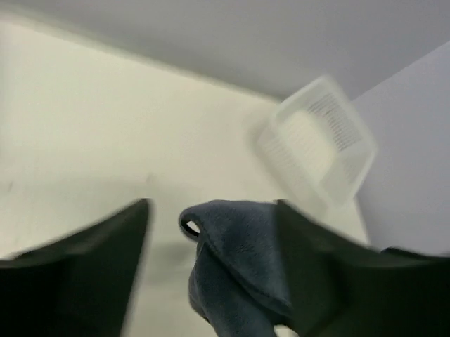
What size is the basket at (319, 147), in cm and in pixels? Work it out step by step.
True span ≈ 26.4 cm
Edges: (287, 99), (352, 197)
Span in pixels = √((352 − 287)² + (197 − 99)²) = 118 px
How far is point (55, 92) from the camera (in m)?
0.419
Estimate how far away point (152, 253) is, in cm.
42.5
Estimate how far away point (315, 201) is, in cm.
60.1
